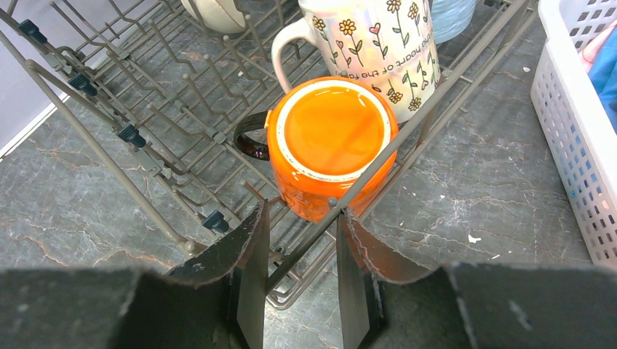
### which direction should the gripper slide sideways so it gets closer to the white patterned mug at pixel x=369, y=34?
right

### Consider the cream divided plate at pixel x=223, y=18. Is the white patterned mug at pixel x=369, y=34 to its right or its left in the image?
right

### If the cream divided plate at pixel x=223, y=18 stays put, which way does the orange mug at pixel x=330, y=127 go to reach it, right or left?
left

